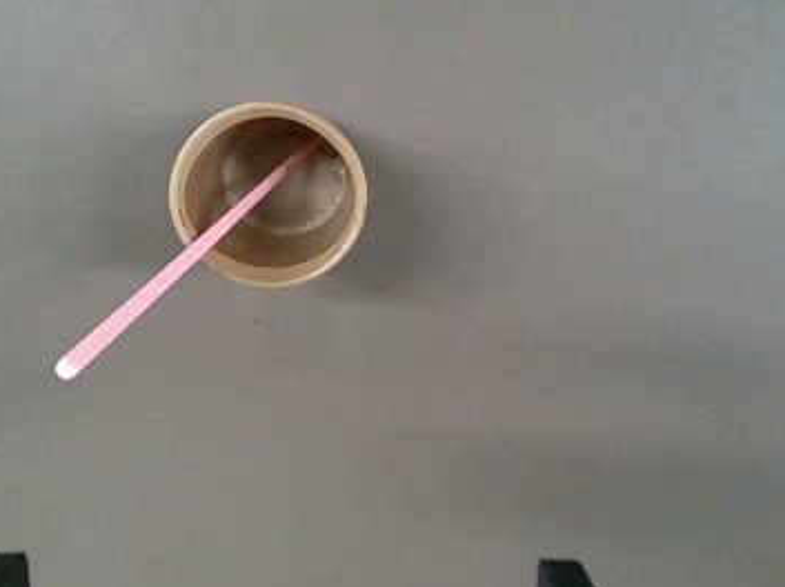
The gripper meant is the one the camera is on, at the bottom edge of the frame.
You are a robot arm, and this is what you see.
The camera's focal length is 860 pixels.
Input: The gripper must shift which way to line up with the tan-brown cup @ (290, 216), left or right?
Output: Left
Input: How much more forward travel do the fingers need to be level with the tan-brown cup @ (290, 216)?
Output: 32.7 centimetres
